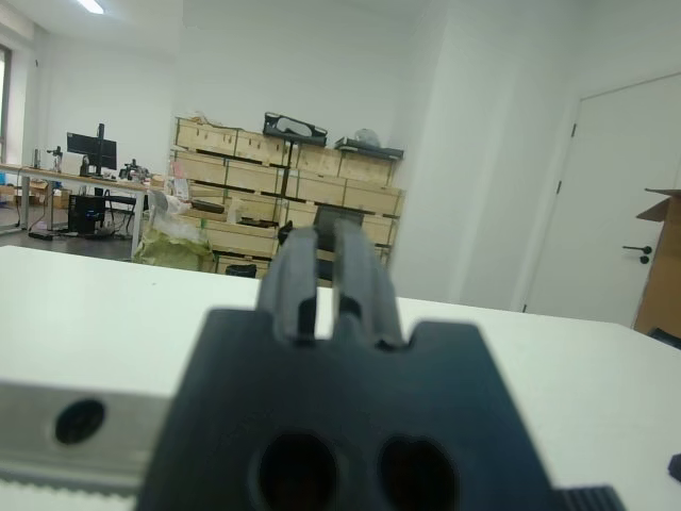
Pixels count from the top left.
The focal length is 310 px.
The point located at <84, 144> — depth? Roughly is fine.
Roughly 3.1 m

Tell me the distance from the viewpoint to the point at <592, 253>. Roughly is fine.
Roughly 2.0 m

Pick the farther one: the white door located at <612, 203> or the point at <536, 78>.
The point at <536, 78>

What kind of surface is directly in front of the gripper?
It is a flat, white tabletop that is mostly empty.

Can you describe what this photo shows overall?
A dark gripper fills the lower middle of the view, blurry and close to the camera, above a bare white surface. Behind it is a bright room with white walls, where pale wooden crates are stacked against the back. A desk with a monitor and other equipment stands on the left, and there is a closed door on the right.

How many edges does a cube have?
A cube has twelve edges.

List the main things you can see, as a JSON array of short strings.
["gripper", "white tabletop", "wooden crates", "desk", "monitor", "white door", "cardboard box", "ceiling light"]

